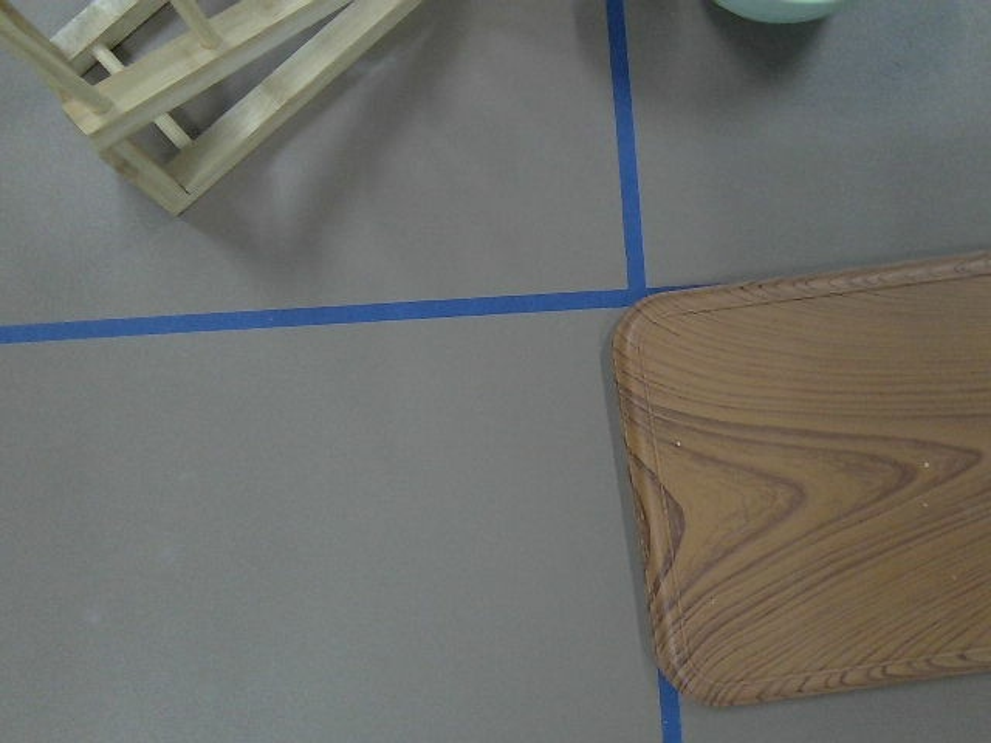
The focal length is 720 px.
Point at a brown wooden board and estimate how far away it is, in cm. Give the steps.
Location: (807, 417)
Edges: (798, 280), (853, 688)
Size in the image = sqrt((853 - 798)**2 + (688 - 280)**2) = 412 px
Real size ~ 21.3 cm
Depth = focal length * real size / size in the image = 720 * 21.3 / 412 = 37.2 cm
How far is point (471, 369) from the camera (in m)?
0.397
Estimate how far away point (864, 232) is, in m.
0.400
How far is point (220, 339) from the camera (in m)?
0.401
